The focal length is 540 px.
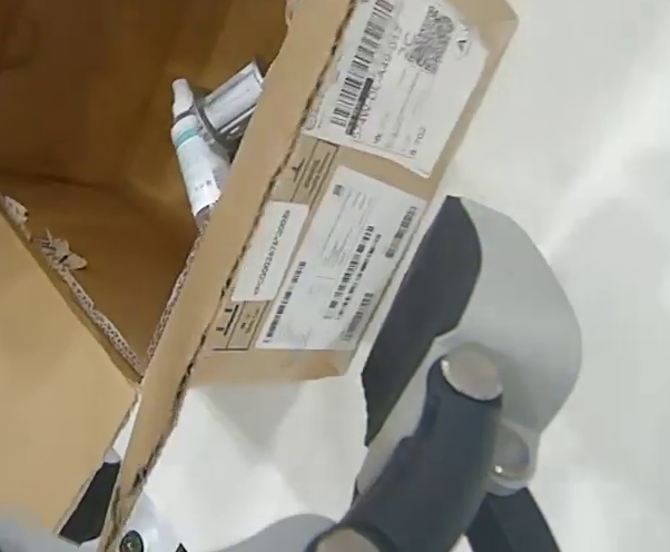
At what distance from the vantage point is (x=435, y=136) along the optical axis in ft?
1.017

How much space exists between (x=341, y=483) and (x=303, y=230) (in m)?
0.186

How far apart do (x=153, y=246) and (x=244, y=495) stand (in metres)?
0.190

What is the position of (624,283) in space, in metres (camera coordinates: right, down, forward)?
(0.132, 0.003, 0.297)

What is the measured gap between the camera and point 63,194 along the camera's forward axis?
0.425 meters

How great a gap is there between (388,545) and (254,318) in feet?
0.678

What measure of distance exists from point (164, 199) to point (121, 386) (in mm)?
269

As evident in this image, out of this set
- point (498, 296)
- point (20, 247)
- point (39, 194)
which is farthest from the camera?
point (39, 194)

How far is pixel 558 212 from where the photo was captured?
1.024 feet

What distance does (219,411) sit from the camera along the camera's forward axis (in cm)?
43.8

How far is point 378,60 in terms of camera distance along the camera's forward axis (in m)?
0.244

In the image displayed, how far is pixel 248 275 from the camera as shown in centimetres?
25.3

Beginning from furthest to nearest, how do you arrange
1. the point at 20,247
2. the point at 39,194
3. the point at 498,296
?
the point at 39,194
the point at 20,247
the point at 498,296

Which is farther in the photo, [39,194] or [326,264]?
[39,194]

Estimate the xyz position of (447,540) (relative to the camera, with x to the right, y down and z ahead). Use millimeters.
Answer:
(12, 31, 76)

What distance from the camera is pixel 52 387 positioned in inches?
10.44

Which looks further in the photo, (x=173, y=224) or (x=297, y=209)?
(x=173, y=224)

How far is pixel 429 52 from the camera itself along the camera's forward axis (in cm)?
26.9

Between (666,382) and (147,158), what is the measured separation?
1.343ft

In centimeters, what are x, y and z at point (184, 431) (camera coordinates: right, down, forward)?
(-12.5, 13.3, 45.8)

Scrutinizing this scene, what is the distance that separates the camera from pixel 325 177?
258 mm

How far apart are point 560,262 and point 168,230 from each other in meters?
0.291
